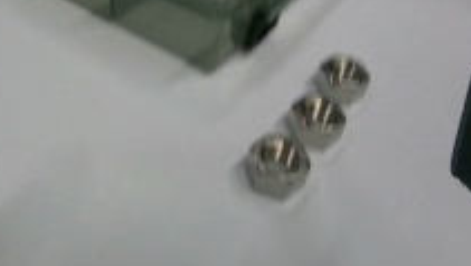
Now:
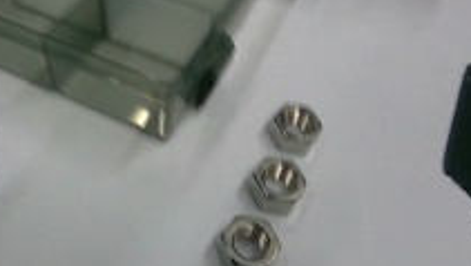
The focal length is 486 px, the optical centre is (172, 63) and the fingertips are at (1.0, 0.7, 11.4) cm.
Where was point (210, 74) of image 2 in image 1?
[262, 15]
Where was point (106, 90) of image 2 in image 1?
[162, 18]
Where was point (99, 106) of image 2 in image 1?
[154, 36]
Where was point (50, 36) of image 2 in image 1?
out of view
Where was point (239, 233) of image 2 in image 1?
[269, 146]
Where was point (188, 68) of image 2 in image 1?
out of view
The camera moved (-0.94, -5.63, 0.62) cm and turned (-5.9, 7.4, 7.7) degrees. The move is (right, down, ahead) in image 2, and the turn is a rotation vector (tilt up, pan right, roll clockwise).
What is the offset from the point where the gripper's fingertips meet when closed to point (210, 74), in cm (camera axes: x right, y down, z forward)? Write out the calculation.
In image 1: (262, 15)
Lens distortion: small
Without the rotation = (262, 15) rotated by (5.9, -7.4, -7.7) degrees = (189, -43)
Shift in y = -43 - 74 = -117 px
Pixels from centre = -43 - 63 = -106 px
Depth = (focal length * move down - pixels from centre * move ahead) / shift = (486 * (-5.63) - (-106) * 0.62) / (-117) = (-2736.18 - (-65.72)) / (-117) = -2670.46 / (-117) = 22.8 cm
Right of the camera = (x - centre x) * depth / focal length = (210 - 172) * 22.8 / 486 = 1.8 cm
Down from the camera = (y - centre y) * depth / focal length = (74 - 63) * 22.8 / 486 = 0.5 cm
From the fingertips = (right, down, depth) - fingertips = (1.8, 0.5, 22.8) - (1.0, 0.7, 11.4) = (0.8, -0.2, 11.4) cm
Between the fingers? no
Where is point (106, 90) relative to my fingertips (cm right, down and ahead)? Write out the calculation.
In image 1: (162, 18)
Lens distortion: small
Without the rotation = (162, 18) rotated by (5.9, -7.4, -7.7) degrees = (89, -28)
Shift in y = -28 - 90 = -118 px
Pixels from centre = -28 - 63 = -91 px
Depth = (focal length * move down - pixels from centre * move ahead) / shift = (486 * (-5.63) - (-91) * 0.62) / (-118) = (-2736.18 - (-56.42)) / (-118) = -2679.76 / (-118) = 22.7 cm
Right of the camera = (x - centre x) * depth / focal length = (106 - 172) * 22.7 / 486 = -3.1 cm
Down from the camera = (y - centre y) * depth / focal length = (90 - 63) * 22.7 / 486 = 1.3 cm
From the fingertips = (right, down, depth) - fingertips = (-3.1, 1.3, 22.7) - (1.0, 0.7, 11.4) = (-4.1, 0.6, 11.3) cm
Between the fingers? no
